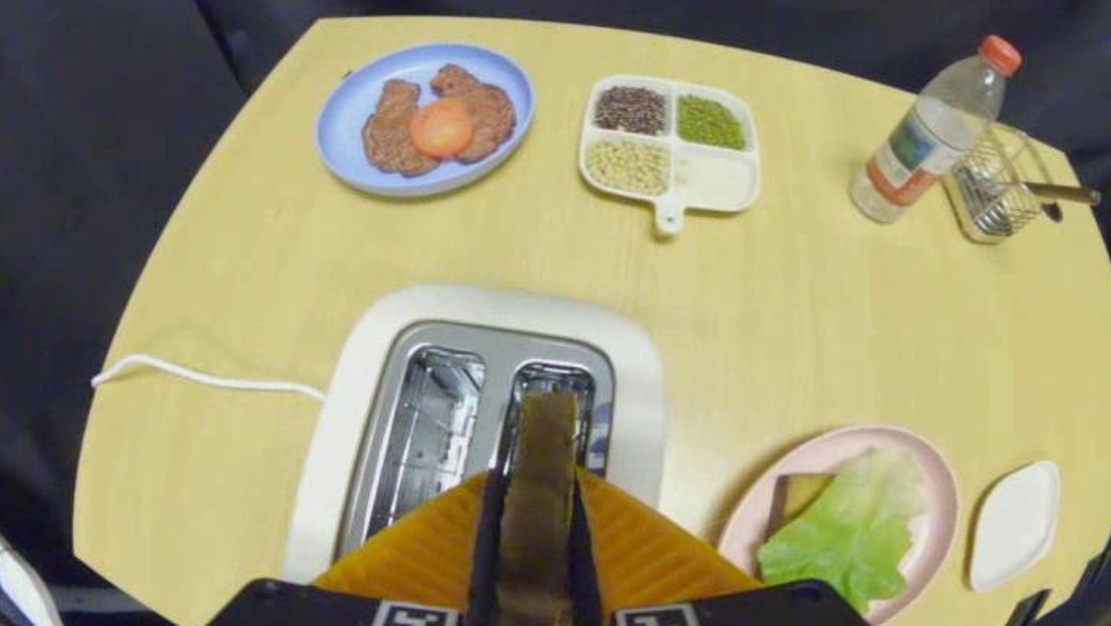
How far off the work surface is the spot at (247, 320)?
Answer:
0.0 cm.
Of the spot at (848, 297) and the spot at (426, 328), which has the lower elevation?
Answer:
The spot at (848, 297).
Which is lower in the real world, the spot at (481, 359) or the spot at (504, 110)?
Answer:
The spot at (504, 110).
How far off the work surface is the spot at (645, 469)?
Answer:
16.1 cm.
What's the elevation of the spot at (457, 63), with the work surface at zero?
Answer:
2.7 cm.
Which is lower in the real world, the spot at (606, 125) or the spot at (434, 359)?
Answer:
The spot at (606, 125).
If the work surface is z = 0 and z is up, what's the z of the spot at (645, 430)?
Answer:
16.1 cm.
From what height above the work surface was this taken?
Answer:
33.4 cm.
